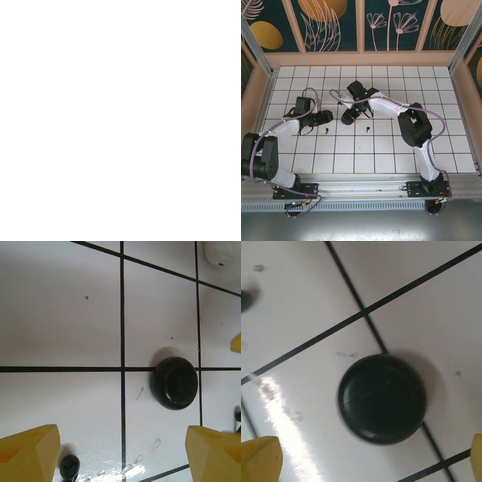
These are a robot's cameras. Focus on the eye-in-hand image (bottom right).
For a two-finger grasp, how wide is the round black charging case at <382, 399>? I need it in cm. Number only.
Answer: 4.7
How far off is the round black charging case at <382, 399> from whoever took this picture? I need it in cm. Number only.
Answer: 12.8
